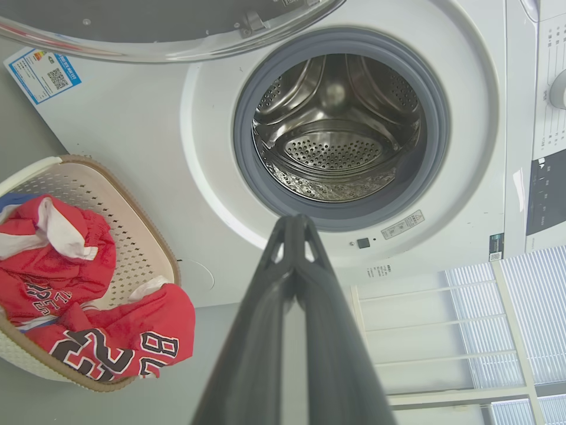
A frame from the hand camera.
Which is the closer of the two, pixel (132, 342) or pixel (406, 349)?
pixel (132, 342)
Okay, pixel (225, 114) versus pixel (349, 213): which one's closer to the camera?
pixel (225, 114)
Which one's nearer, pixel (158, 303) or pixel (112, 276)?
pixel (158, 303)
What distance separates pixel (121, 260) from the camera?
55.0 centimeters
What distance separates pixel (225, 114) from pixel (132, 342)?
35.0 centimeters
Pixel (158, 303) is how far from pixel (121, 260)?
15.1 centimeters
